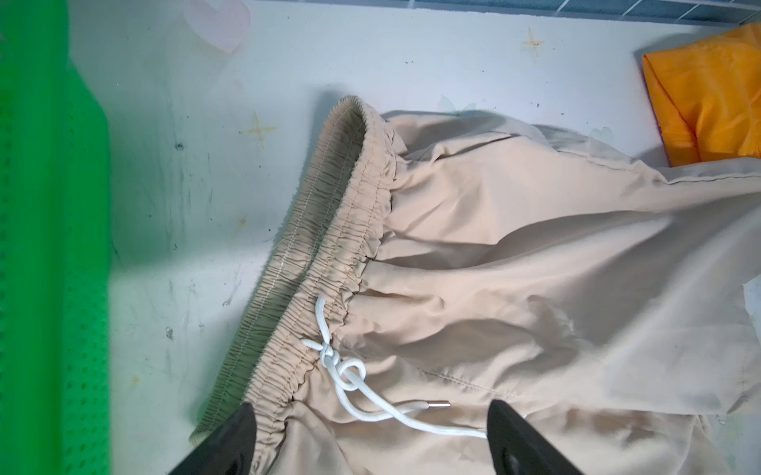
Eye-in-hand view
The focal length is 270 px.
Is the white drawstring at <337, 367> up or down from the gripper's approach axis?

For pointing at the white drawstring at <337, 367>, the required vertical shift in the gripper's own frame is down.

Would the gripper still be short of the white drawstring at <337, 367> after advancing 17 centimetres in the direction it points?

no

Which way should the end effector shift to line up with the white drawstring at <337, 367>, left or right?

To reach the white drawstring at <337, 367>, the hand has to go left.

